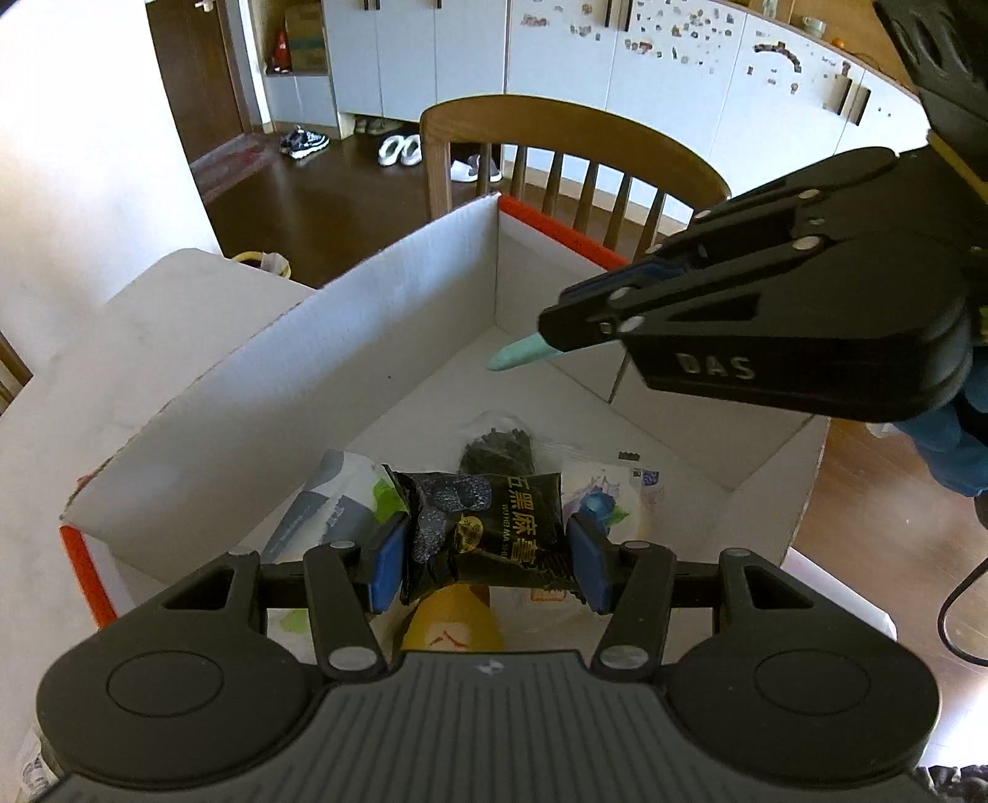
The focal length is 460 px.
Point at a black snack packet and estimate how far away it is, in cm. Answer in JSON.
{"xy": [494, 535], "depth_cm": 13.7}
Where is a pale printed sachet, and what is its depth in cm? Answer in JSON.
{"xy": [612, 495], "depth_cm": 20.8}
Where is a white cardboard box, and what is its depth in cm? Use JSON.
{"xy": [346, 346], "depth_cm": 21.8}
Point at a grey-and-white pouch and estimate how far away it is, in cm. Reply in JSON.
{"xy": [322, 507], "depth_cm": 19.0}
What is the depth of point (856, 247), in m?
0.07
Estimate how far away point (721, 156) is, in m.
1.28
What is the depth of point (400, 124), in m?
1.96
